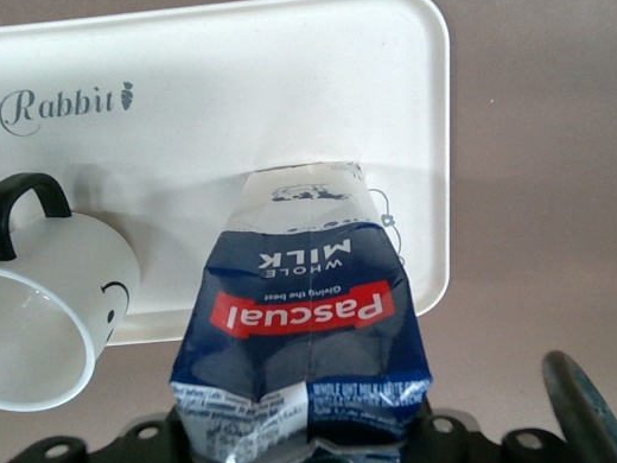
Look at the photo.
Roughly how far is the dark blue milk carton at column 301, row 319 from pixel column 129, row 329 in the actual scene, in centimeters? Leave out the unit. 25.6
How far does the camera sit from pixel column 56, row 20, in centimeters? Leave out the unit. 27.0
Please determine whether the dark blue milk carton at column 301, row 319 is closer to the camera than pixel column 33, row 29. yes
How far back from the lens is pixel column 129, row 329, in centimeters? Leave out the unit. 35.3
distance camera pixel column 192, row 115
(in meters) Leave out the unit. 0.287
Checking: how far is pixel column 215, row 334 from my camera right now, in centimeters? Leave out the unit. 13.2
